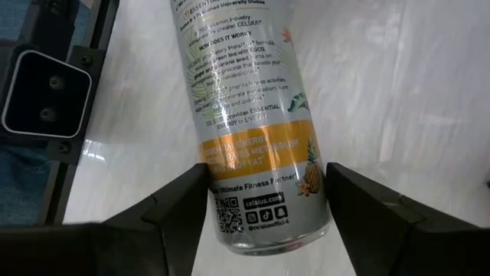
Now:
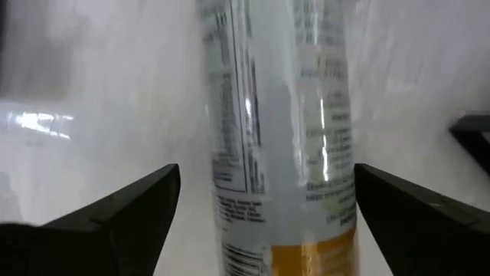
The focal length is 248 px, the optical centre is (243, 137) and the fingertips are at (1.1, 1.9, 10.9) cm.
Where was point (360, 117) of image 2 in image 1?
[390, 157]
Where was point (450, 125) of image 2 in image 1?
[489, 178]
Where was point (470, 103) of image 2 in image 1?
out of view
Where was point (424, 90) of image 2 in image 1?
[464, 130]
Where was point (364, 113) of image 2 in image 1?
[394, 152]
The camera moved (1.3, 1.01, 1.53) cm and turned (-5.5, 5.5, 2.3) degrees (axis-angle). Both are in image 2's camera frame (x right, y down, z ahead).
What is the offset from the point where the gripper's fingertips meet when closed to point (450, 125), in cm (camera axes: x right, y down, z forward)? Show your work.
Same point in image 1: (489, 178)
Lens distortion: small
With the camera's turn undone = (489, 178) rotated by (5.5, -5.5, -2.3) degrees = (445, 143)
Disparity in y = 143 - 125 = 18 px
Pixels from centre = 143 - 137 = 6 px
Depth = (focal length · move down - pixels from centre · move ahead) / disparity = (248 · 1.01 - 6 · 1.53) / 18 = (250.48 - 9.18) / 18 = 241.3 / 18 = 13.4 cm
Right of the camera ≈ 11.4 cm
Down from the camera ≈ -0.7 cm
Offset = (right, down, depth) - fingertips = (11.4, -0.7, 13.4) - (1.1, 1.9, 10.9) = (10.3, -2.6, 2.5) cm
Is that point where the fingertips would close? no
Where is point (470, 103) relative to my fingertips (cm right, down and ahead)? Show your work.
Same point in image 1: out of view, so can't triangulate
Depth ≈ 13.9 cm
Right of the camera ≈ 13.0 cm
Down from the camera ≈ -1.9 cm
Offset = (right, down, depth) - fingertips = (13.0, -1.9, 13.9) - (1.1, 1.9, 10.9) = (11.9, -3.8, 3.0) cm
Is that point where the fingertips would close? no
